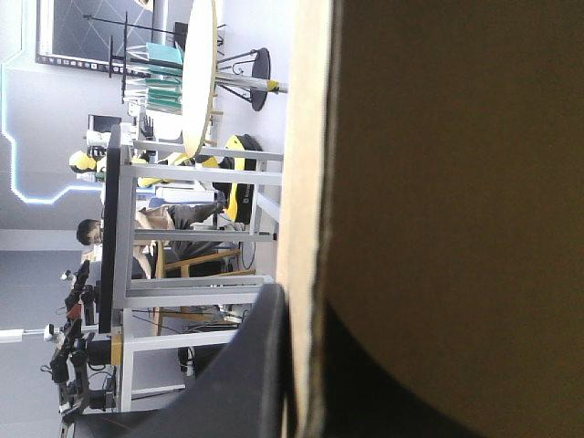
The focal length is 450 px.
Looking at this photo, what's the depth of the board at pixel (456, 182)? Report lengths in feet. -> 0.3
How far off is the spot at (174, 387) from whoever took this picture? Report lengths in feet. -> 7.8
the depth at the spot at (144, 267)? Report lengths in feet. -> 9.7
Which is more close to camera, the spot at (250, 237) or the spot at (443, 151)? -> spot at (443, 151)
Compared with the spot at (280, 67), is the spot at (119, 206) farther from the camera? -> nope
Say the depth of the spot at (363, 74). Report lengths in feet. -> 0.3
